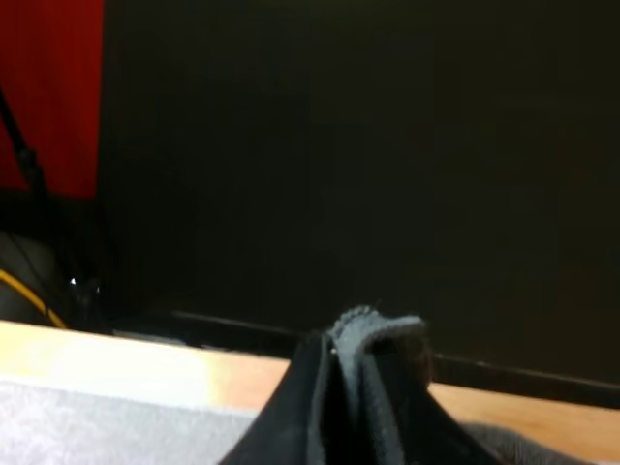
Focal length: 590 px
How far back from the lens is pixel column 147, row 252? Roughly 1.134 m from the viewpoint.
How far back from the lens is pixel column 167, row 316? Roughly 1.222 m from the viewpoint.
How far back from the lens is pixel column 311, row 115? Roughly 0.895 m from the viewpoint.
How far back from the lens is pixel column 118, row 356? Roughly 0.569 m from the viewpoint.
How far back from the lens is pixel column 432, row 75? Roughly 0.814 m from the viewpoint.
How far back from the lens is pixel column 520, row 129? Roughly 0.823 m from the viewpoint.
